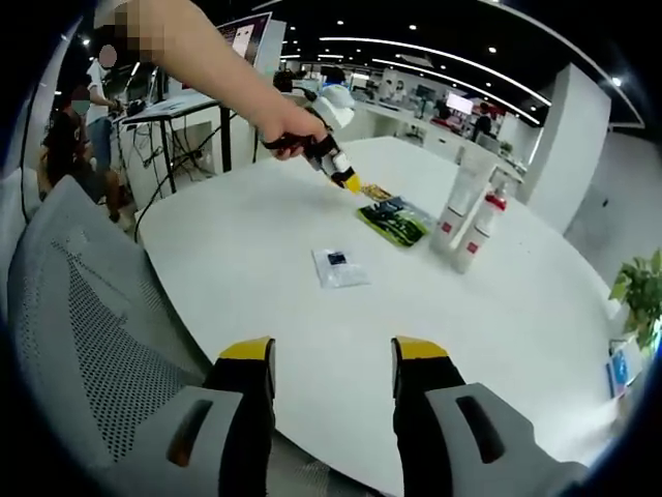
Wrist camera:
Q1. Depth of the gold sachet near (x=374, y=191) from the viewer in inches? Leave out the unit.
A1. 18.6

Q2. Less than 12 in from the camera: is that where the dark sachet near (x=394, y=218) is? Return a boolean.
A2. false

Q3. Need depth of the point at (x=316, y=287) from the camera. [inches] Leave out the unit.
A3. 10.1

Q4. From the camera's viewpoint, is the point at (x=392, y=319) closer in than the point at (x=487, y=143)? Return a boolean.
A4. true

